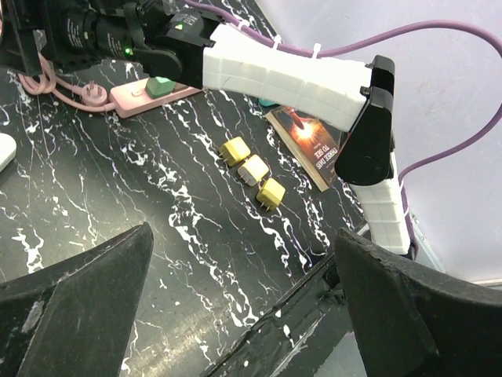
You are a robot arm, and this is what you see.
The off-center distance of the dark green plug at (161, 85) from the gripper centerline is 137 mm left.
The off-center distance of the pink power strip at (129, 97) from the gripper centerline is 188 mm left.
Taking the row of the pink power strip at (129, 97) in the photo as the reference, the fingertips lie below it.
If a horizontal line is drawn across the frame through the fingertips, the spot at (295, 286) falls below it.
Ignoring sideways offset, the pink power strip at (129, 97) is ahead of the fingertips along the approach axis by 348 mm.
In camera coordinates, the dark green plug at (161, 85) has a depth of 499 mm.
